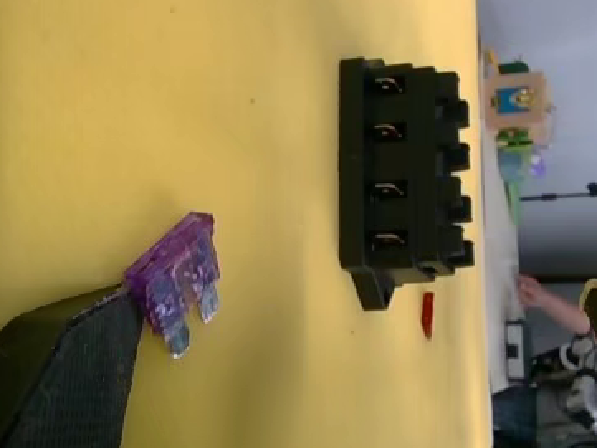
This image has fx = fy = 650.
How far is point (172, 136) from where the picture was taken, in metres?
Roughly 0.12 m.
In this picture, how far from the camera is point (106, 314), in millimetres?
Roughly 82 mm.
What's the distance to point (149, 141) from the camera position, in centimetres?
Roughly 11 cm.
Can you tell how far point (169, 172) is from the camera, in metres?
Roughly 0.11 m.
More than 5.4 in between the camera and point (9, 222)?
No.
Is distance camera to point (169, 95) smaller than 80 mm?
No.
